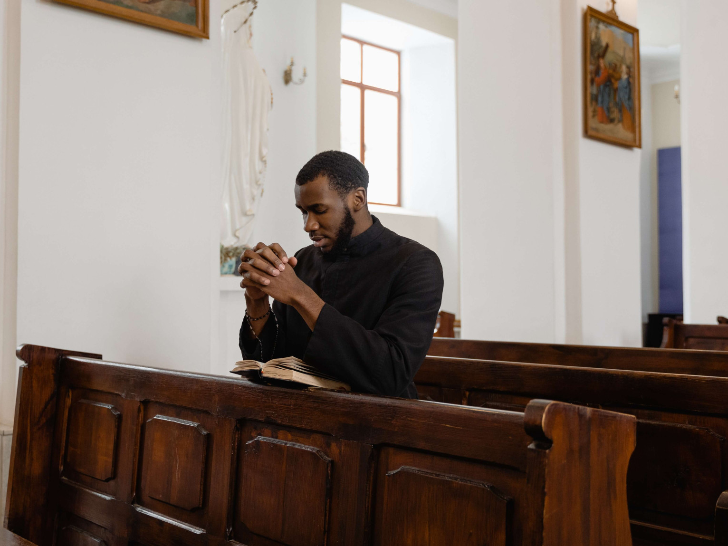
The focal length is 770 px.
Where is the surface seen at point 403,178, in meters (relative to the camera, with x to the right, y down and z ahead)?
(0.59, -1.41, 11.57)

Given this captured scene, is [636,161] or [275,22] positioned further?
[275,22]

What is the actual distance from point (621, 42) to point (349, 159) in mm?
3840

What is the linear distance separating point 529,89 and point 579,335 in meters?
1.61

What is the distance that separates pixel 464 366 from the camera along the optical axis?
9.90 ft

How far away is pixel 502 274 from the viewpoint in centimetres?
509

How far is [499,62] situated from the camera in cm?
513

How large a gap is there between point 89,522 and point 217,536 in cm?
62

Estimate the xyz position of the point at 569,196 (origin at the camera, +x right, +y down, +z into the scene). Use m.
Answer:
(1.32, -0.49, 4.99)

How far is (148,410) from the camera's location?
2.25 metres

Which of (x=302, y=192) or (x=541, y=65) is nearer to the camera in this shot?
(x=302, y=192)

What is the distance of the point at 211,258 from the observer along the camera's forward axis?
11.4ft

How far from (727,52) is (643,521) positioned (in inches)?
264

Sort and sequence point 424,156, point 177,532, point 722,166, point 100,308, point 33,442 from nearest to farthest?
1. point 177,532
2. point 33,442
3. point 100,308
4. point 722,166
5. point 424,156

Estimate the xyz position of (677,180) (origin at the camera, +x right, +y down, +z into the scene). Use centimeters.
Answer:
(544, -161, 1356)

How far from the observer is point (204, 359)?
11.1 ft

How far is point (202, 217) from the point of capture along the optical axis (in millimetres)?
3451

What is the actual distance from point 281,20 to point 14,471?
23.6ft

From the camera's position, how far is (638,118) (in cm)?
552

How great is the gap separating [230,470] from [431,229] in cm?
936

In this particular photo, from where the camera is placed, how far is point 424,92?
11376 mm

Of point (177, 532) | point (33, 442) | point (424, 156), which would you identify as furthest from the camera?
point (424, 156)
